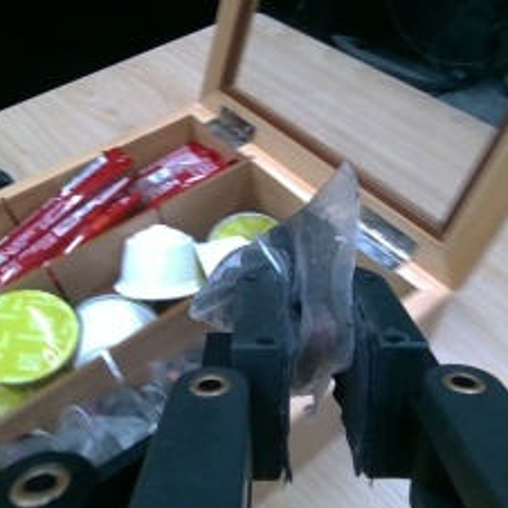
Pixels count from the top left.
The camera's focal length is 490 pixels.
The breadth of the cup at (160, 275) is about 4.1 centimetres.
